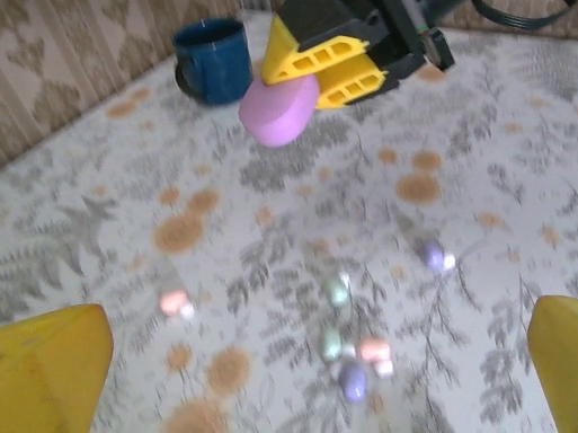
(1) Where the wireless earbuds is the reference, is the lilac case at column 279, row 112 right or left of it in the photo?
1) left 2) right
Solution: 1
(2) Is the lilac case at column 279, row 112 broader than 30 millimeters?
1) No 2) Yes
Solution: 2
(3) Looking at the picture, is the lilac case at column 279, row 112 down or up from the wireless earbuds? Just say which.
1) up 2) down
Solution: 1
